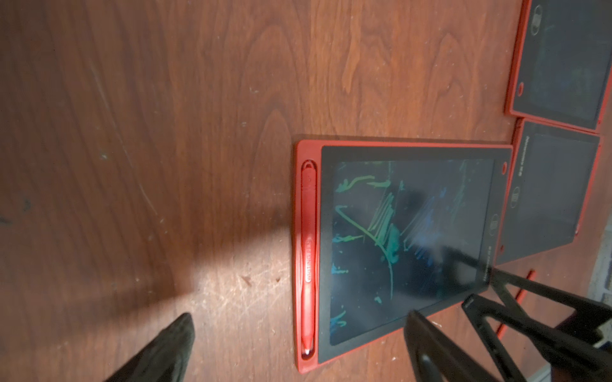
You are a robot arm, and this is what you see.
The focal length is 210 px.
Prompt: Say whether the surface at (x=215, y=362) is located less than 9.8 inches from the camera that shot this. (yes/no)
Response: yes

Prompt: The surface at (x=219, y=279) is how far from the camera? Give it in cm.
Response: 11.4 centimeters

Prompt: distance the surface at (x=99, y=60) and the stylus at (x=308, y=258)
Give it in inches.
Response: 5.0 inches

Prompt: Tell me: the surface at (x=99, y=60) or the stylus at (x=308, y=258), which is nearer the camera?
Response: the surface at (x=99, y=60)

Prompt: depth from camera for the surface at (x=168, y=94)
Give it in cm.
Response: 9.2 centimeters

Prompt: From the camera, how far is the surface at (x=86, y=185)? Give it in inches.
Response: 3.4 inches

